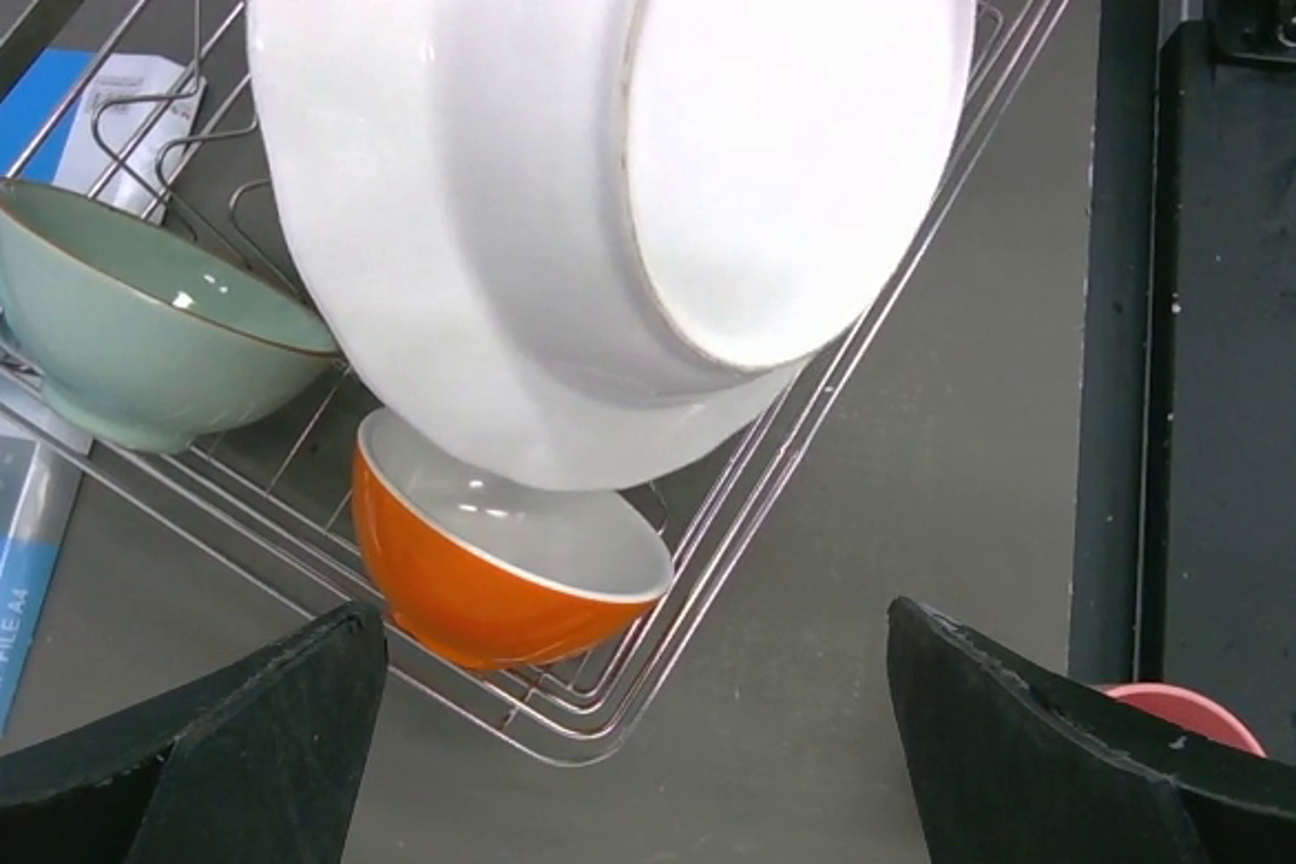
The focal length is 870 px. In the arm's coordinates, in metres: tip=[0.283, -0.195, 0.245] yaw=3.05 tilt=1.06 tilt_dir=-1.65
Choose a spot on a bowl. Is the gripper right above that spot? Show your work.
Bowl: at (505, 575)
Spot straight below the gripper: (651, 654)
Error right in the image ≈ -0.039 m
Error up in the image ≈ 0.019 m
Image right, in the arm's axes = (cos(yaw), sin(yaw)) = (cos(3.05), sin(3.05)) = (-0.996, 0.091)
Image up, in the arm's axes = (-sin(yaw), cos(yaw)) = (-0.091, -0.996)
Move = error right × image right + error up × image up = -0.039 × (-0.996, 0.091) + 0.019 × (-0.091, -0.996) = (0.037, -0.022) m
Target = tip + move = (0.283, -0.195) + (0.037, -0.022) = (0.320, -0.217) m
Length of the move = √(0.037² + (-0.022)²) = 0.043 m
Lined up (within 0.02 m)? 0.043 ≥ 0.02, so no
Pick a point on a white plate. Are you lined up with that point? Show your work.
White plate: at (352, 89)
Spot straight below the gripper: (651, 654)
Error right in the image ≈ -0.049 m
Error up in the image ≈ 0.093 m
Image right, in the arm's axes = (cos(yaw), sin(yaw)) = (cos(3.05), sin(3.05)) = (-0.996, 0.091)
Image up, in the arm's axes = (-sin(yaw), cos(yaw)) = (-0.091, -0.996)
Move = error right × image right + error up × image up = -0.049 × (-0.996, 0.091) + 0.093 × (-0.091, -0.996) = (0.040, -0.097) m
Target = tip + move = (0.283, -0.195) + (0.040, -0.097) = (0.323, -0.292) m
Length of the move = √(0.040² + (-0.097)²) = 0.105 m
Lined up (within 0.02 m)? 0.105 ≥ 0.02, so no
